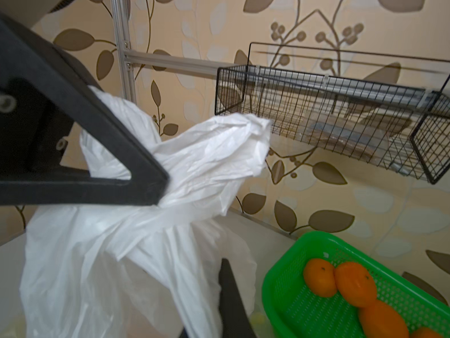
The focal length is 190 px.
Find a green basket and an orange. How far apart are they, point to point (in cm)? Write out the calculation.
Green basket: pixel (302, 314), depth ≈ 40.8 cm
Orange: pixel (356, 284), depth ≈ 38.5 cm
Gap across the image ≈ 12.1 cm
Depth gap = 40.8 - 38.5 = 2.3 cm
Total distance = √(gap across the image² + depth gap²) = √(12.1² + 2.3²) = 12.3 cm
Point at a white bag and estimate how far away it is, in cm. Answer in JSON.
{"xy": [87, 290], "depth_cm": 8.9}
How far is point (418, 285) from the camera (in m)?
0.480
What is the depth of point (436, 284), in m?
0.461
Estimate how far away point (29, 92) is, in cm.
7.9
